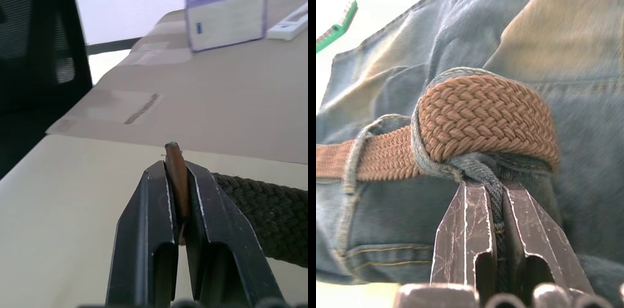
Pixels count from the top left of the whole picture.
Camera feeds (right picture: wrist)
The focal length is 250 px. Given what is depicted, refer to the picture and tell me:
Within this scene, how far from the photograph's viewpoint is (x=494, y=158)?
9.3 centimetres

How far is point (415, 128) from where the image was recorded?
0.102m

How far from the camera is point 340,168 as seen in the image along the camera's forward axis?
16.3 centimetres

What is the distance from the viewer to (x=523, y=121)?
3.73 inches

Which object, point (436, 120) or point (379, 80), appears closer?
point (436, 120)

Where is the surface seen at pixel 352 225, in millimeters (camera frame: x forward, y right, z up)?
(152, -71, -43)

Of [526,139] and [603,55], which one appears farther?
[603,55]

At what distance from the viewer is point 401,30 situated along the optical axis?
13.25 inches

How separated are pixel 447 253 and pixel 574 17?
0.180 m

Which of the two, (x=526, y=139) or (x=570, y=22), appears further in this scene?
(x=570, y=22)

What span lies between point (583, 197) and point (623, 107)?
0.054 metres

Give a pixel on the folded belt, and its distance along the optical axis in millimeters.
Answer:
[485,119], 90 millimeters

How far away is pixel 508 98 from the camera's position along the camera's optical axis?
0.096 meters

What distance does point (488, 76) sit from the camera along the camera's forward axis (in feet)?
0.328

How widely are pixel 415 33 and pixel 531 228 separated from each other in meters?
0.305

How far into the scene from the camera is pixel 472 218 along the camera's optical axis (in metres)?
0.065

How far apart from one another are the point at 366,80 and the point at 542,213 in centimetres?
29.6

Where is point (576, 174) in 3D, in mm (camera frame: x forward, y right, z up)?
(134, 58, -11)
